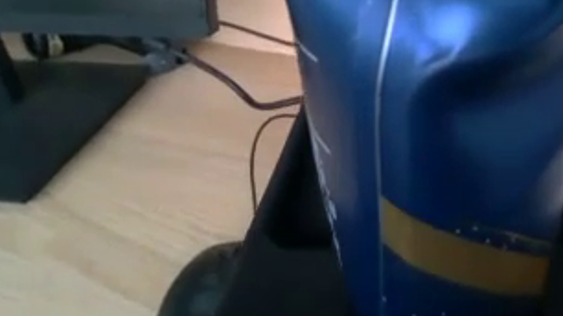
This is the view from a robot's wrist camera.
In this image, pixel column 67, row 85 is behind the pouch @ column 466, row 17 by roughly 0.521m.
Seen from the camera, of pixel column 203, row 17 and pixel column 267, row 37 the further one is pixel column 267, row 37.
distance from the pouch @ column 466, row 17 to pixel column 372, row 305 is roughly 0.035m
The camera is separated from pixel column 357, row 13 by 0.050m.
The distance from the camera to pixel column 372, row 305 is 0.068m.
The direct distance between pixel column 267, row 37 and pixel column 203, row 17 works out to 0.171m.
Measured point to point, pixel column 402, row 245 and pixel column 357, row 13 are 0.024m apart.
